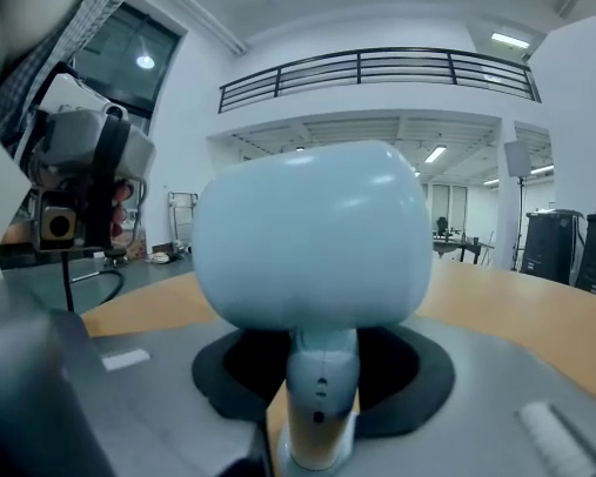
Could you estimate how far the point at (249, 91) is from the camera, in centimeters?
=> about 261.6 centimeters
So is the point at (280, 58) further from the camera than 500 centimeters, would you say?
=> no
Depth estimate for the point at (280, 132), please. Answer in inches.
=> about 126.4 inches
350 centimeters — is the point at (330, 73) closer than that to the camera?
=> yes
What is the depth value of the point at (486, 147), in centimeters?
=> about 185.9 centimeters
